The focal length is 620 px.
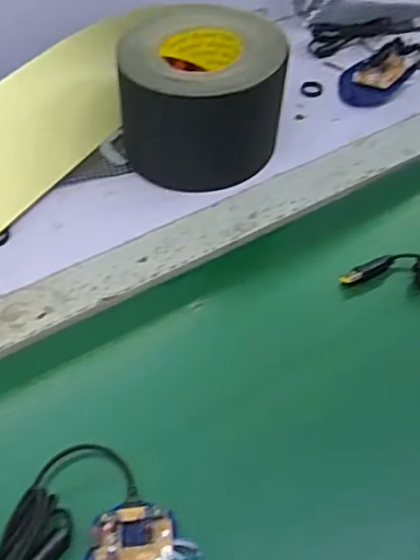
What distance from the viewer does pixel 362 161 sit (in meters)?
0.610

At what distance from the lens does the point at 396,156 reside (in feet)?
2.026

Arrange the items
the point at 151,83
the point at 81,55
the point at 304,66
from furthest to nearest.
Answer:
1. the point at 304,66
2. the point at 81,55
3. the point at 151,83

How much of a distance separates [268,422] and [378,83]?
0.385 metres

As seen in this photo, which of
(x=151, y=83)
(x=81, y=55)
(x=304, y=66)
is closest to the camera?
(x=151, y=83)

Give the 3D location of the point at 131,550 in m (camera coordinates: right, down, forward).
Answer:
(-0.045, 0.157, 0.352)

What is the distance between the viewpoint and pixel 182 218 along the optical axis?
55.2 cm

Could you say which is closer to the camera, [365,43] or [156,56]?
[156,56]

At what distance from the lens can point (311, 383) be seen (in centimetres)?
54.2

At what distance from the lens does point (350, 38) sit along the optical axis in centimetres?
75.8

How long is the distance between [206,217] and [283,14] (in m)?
0.353

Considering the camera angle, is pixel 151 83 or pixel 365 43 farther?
pixel 365 43

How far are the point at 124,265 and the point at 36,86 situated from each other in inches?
7.27

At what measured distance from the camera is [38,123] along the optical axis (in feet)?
1.812

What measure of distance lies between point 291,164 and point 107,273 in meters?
0.218

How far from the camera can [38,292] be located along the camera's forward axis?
493 mm

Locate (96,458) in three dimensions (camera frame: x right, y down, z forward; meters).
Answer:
(-0.073, 0.115, 0.392)

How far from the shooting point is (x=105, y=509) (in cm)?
37.3

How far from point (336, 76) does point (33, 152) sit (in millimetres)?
362

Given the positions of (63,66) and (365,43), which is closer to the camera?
(63,66)

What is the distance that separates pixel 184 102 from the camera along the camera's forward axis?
51.7cm

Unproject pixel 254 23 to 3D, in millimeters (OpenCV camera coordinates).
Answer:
(40, -234, 569)

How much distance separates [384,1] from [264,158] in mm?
381
